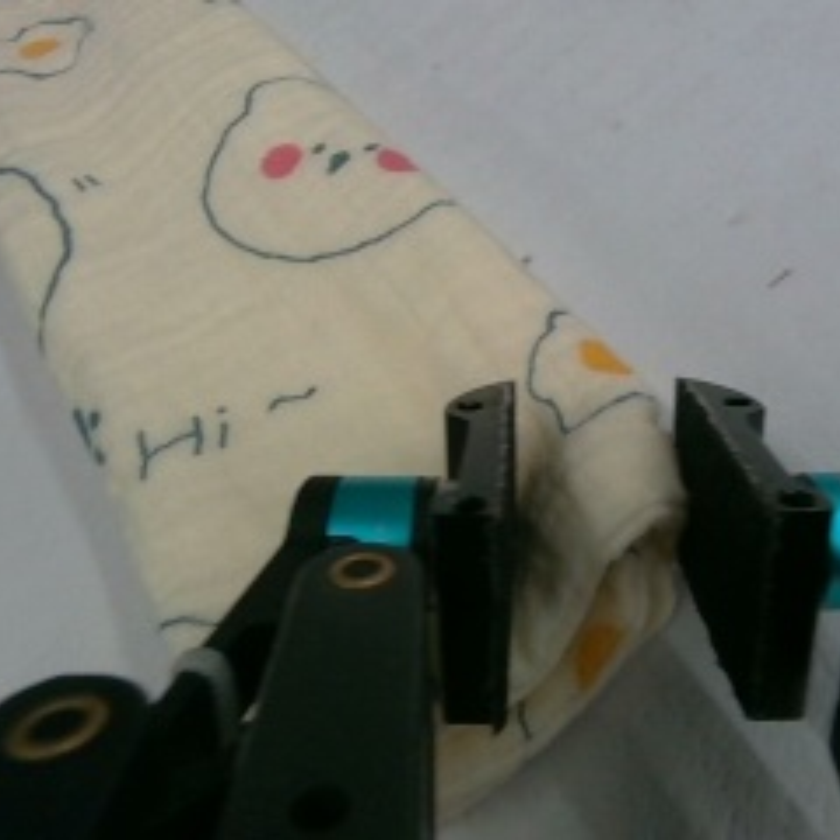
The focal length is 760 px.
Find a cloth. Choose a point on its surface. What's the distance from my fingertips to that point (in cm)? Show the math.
Where the fingertips would meet: pixel (577, 463), depth ~ 11.2 cm
Cloth: pixel (274, 299), depth ~ 12.7 cm
Forward = object depth - fingertip depth = 12.7 - 11.2 = 1.5 cm
Right of the fingertips ~ -4.9 cm
Down from the fingertips ~ -2.7 cm
Straight-line distance = sqrt(forward**2 + right**2 + down**2) = sqrt(1.5**2 + (-4.9)**2 + (-2.7)**2) = 5.8 cm
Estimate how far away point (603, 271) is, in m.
0.134
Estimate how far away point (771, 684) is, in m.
0.073
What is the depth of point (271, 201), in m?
0.140
